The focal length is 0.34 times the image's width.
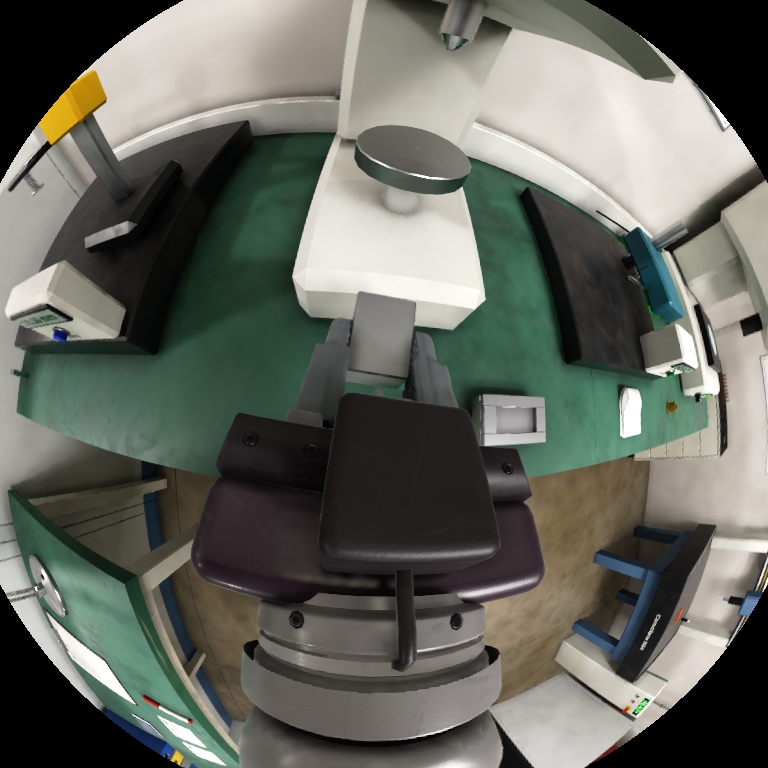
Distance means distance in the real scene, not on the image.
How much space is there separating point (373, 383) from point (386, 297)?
53 mm

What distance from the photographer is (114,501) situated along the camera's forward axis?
1.719ft

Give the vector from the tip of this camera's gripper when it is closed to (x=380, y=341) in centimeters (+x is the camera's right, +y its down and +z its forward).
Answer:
(0.1, 0.0, -1.3)

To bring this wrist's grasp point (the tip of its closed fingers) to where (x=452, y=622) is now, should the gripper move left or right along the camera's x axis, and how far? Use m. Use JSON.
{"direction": "right", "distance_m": 0.017}

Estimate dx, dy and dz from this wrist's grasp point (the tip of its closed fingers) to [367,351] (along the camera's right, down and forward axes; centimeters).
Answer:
(-0.6, 0.6, -1.5)

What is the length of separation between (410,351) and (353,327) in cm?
3.5

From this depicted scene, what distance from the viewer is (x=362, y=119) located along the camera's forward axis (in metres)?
0.213

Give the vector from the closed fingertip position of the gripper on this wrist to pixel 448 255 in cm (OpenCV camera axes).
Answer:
(7.0, -10.9, 8.5)

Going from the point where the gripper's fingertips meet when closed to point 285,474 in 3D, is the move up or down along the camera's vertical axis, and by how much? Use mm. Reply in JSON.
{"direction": "down", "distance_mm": 47}

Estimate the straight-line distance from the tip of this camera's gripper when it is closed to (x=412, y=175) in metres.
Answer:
0.142

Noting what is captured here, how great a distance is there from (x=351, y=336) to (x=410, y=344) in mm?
33

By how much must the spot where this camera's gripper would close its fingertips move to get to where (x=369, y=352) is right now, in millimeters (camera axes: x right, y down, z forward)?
(-5, 7, -15)

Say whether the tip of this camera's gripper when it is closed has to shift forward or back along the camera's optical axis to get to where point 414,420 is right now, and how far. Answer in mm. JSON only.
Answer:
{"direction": "back", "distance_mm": 103}

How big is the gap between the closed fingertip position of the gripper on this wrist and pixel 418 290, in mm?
109

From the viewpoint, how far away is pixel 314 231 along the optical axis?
22.2 cm

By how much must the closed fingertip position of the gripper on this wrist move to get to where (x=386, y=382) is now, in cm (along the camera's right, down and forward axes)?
(0.5, 2.3, -0.2)

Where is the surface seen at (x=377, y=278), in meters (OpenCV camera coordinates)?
(-0.006, -0.097, 0.226)

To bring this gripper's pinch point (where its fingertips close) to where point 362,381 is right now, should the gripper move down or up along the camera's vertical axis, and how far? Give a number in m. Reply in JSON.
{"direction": "down", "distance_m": 0.022}

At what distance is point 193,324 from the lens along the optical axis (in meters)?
0.271

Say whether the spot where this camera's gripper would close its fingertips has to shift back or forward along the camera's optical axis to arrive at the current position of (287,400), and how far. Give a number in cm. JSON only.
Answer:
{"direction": "forward", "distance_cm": 12.0}
